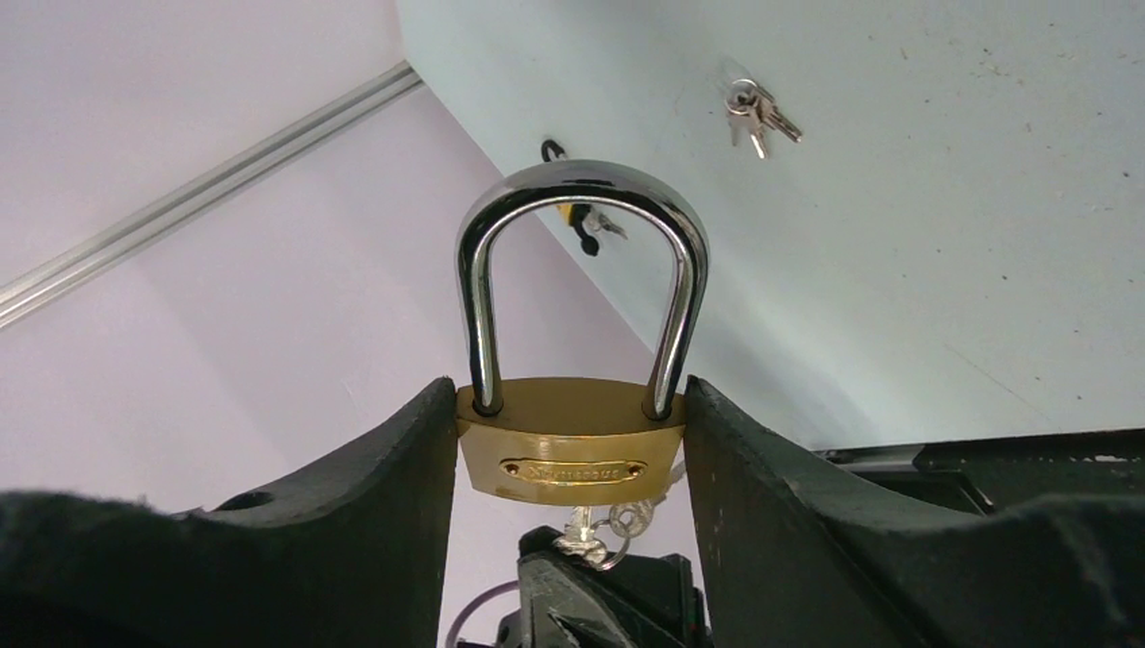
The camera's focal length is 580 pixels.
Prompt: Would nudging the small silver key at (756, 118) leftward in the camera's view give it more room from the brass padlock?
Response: no

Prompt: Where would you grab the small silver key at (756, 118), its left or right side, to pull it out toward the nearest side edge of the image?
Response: right

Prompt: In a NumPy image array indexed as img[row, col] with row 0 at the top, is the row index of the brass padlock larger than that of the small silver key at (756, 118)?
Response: yes

